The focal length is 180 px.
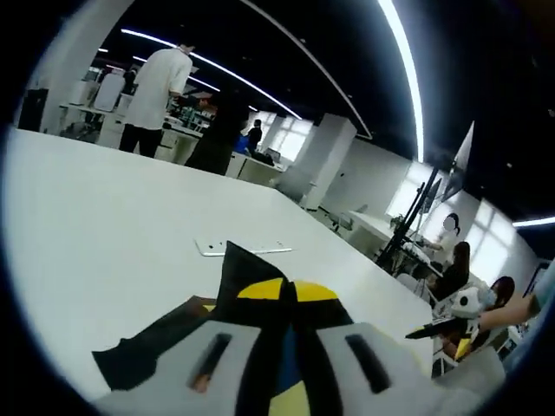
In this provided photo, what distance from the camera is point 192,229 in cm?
39.1

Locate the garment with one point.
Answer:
(234,276)

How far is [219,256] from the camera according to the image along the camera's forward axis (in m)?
0.356

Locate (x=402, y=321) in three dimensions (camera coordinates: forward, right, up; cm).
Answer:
(37.9, 35.3, -35.4)

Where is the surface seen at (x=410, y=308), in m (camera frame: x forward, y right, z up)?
(0.469, 0.459, -0.383)

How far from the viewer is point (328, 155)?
4.259 metres

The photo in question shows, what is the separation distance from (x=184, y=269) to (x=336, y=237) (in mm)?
763

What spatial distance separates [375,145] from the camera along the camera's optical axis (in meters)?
4.641

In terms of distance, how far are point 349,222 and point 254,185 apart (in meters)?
2.362

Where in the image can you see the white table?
(104, 225)

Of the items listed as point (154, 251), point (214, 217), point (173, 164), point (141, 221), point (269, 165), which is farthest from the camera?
point (269, 165)

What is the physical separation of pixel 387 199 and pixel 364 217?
241.8 centimetres

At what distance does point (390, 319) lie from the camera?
375 mm

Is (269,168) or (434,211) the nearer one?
(269,168)

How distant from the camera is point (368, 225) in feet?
6.781

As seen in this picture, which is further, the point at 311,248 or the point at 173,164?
the point at 173,164

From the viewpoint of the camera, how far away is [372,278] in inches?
23.43

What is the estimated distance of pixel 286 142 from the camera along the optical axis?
19.642 feet

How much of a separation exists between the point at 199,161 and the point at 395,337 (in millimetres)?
1608
